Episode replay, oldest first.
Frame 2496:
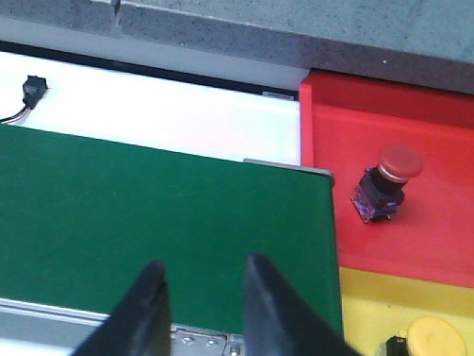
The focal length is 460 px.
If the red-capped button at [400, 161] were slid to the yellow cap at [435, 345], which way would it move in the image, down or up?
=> down
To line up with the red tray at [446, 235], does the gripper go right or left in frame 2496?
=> right
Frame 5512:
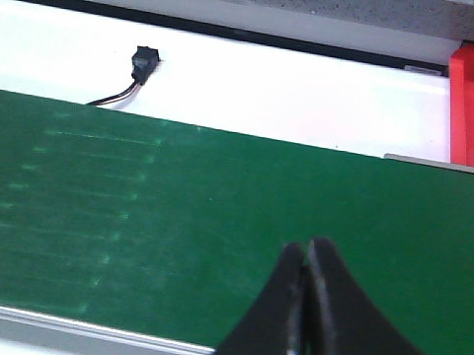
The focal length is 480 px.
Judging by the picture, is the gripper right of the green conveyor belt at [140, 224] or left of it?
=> right
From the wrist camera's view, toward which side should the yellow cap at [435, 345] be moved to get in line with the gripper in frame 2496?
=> left
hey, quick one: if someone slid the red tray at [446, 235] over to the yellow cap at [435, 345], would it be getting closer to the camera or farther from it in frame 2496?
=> closer
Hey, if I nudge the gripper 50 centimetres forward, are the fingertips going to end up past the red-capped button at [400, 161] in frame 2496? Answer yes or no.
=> yes
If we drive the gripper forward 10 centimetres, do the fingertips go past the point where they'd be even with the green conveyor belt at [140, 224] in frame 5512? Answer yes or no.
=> no
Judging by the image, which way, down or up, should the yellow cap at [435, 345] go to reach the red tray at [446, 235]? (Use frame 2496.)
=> up
